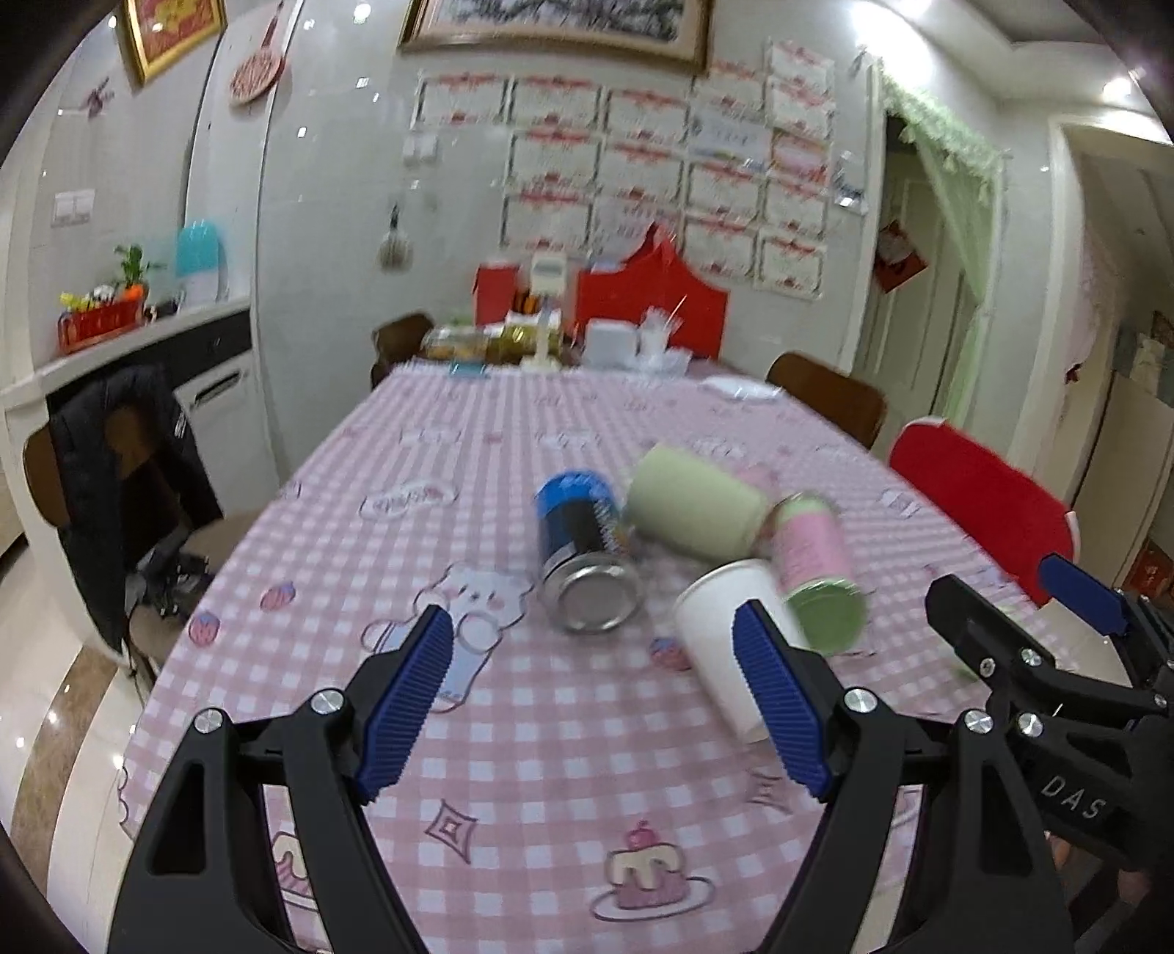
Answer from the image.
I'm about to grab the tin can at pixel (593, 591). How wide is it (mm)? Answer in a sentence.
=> Side to side, the width of the tin can at pixel (593, 591) is about 54 millimetres.
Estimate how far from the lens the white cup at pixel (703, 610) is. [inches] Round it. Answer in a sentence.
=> In camera coordinates, the white cup at pixel (703, 610) has a depth of 9 inches.
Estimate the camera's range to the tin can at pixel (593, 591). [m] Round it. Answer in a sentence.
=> From the viewpoint of this photo, the tin can at pixel (593, 591) is 0.26 metres away.
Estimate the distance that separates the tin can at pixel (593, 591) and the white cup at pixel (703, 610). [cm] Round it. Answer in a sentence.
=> From the tin can at pixel (593, 591) to the white cup at pixel (703, 610) it is 7 centimetres.
